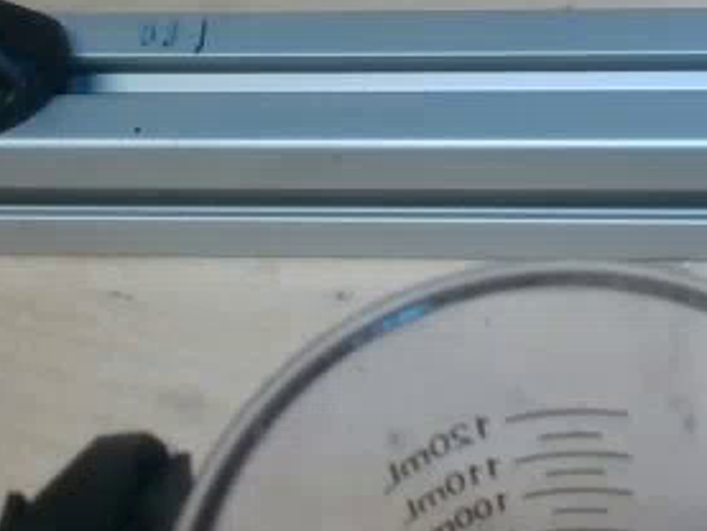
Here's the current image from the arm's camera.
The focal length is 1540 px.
Would you say the metal rail at (x=539, y=105) sits under 6 inches away from the camera?
No.

Compute the depth of the surface at (x=430, y=213) in camera coordinates. Roughly is fine. Use a full sentence.
From the look of it, the surface at (x=430, y=213) is 10 inches from the camera.

how much further back is the surface at (x=200, y=389) compared to the surface at (x=659, y=404)
Roughly is fine. Use a full sentence.
Relative to the surface at (x=659, y=404), the surface at (x=200, y=389) is further back by 4 inches.

Calculate the distance from the metal rail at (x=539, y=105) to the surface at (x=659, y=404). Roughly is fine. Use a full sentence.
The 3D distance between the metal rail at (x=539, y=105) and the surface at (x=659, y=404) comes to 4 inches.

